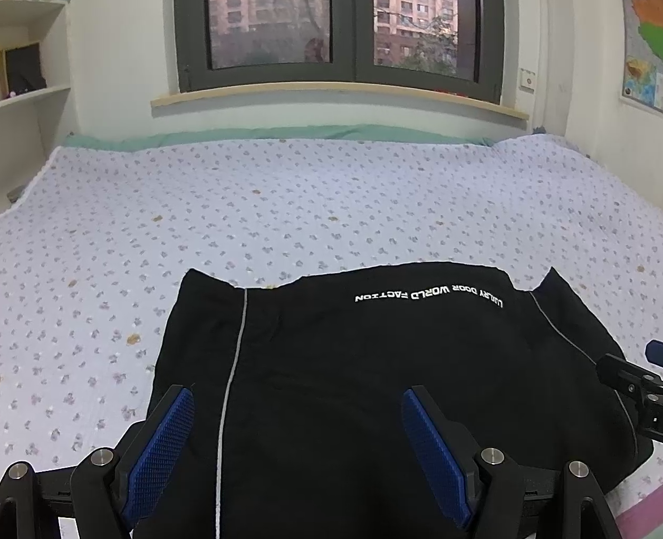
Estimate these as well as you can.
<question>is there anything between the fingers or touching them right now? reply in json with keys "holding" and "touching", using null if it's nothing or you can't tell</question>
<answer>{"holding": null, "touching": null}</answer>
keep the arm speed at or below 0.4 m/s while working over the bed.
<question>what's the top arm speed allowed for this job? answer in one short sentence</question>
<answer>the arm can go at most 0.4 m/s.</answer>
<question>At what distance from the camera does the black garment seen at [361, 389] appear?</question>
<answer>Approx. 221 millimetres.</answer>
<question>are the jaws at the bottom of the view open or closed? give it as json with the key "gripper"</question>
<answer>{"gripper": "open"}</answer>
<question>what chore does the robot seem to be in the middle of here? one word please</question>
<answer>folding</answer>
